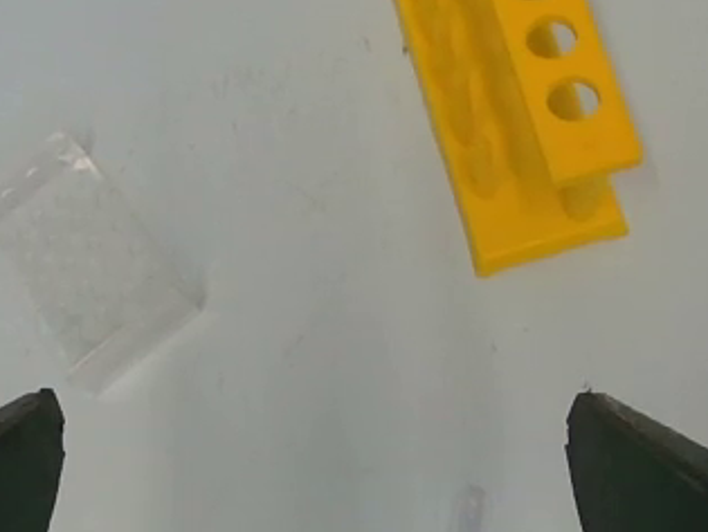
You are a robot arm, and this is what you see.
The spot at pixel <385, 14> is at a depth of 20 inches.
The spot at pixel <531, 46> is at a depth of 16 inches.
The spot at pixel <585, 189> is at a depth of 17 inches.
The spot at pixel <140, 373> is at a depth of 19 inches.
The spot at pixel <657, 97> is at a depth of 18 inches.
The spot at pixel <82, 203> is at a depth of 20 inches.
